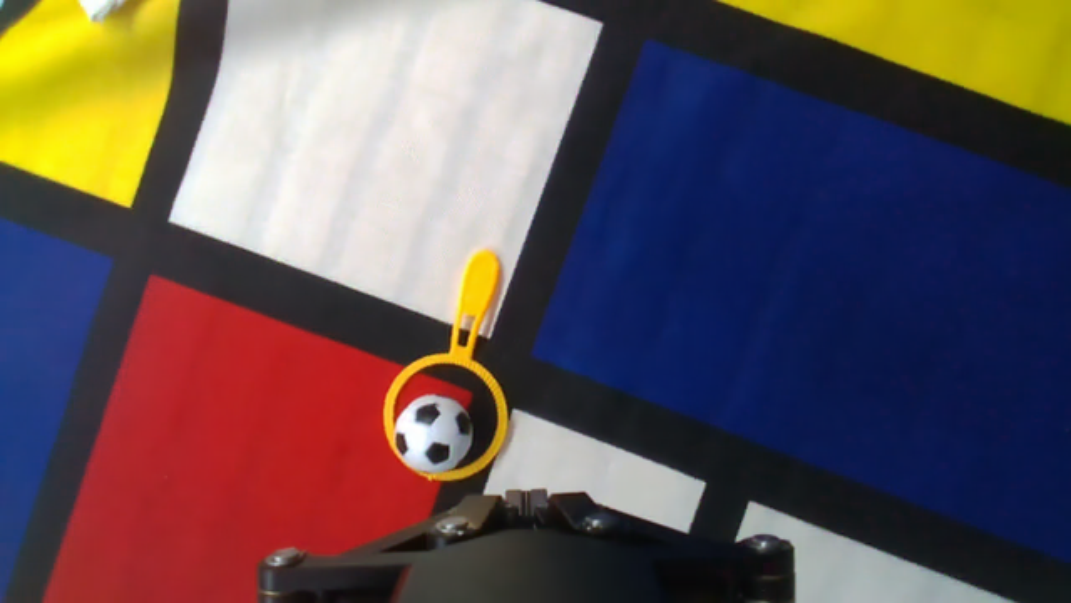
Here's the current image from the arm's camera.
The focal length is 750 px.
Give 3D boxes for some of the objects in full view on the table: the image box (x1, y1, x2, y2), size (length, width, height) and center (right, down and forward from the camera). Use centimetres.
1. black and white ball: [395, 395, 472, 474], [3.3, 3.2, 3.4], [-4.4, 5.9, 34.8] cm

